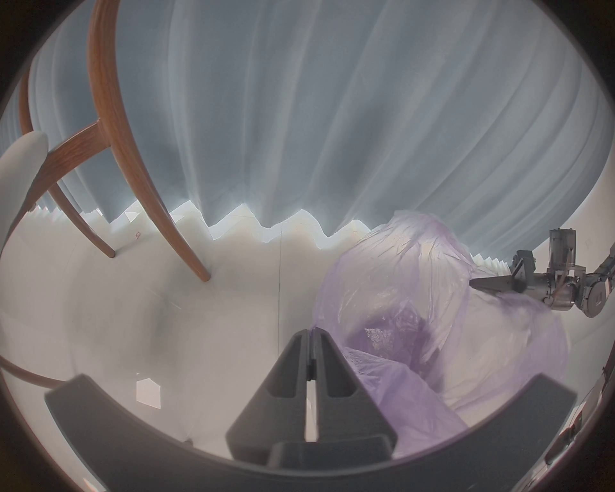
Operator: Tell me the distance between pixel column 209, row 147 and pixel column 261, row 231. Report lengths in centimeters.
Robot: about 29.4 centimeters
Operator: What's the camera depth reading for pixel column 256, row 118? Report lengths in centimeters.
Robot: about 28.4 centimeters
Operator: From where this photo was taken, how far away is pixel column 282, row 164? Report lengths in centimeters.
Robot: about 34.2 centimeters
Operator: Let me know whether pixel column 261, row 231 is farther from the camera than 130 centimeters. Return a boolean.
Robot: false
Operator: Give the 3D distance separating pixel column 298, row 232 and pixel column 209, row 142. Report lengths in centimeters.
Robot: about 37.3 centimeters
Operator: depth of pixel column 298, row 232
Report lengths in centimeters.
Robot: about 56.3 centimeters
